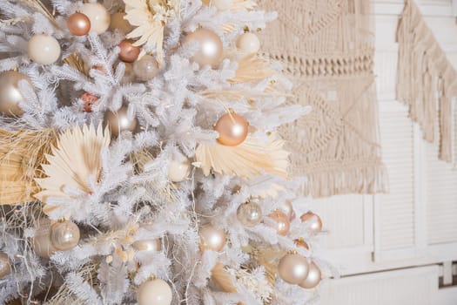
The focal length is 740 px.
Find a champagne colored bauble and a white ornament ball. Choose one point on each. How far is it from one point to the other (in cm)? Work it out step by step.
Champagne colored bauble: at (43, 240), depth ≈ 157.5 cm
White ornament ball: at (43, 49), depth ≈ 156.3 cm
Difference in the image plane ≈ 40.4 cm
Depth difference = 157.5 - 156.3 = 1.2 cm
Total distance = √(difference in the image plane² + depth difference²) = √(40.4² + 1.2²) = 40.4 cm
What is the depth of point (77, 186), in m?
1.545
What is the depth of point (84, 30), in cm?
155.2
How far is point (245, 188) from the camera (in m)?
1.709
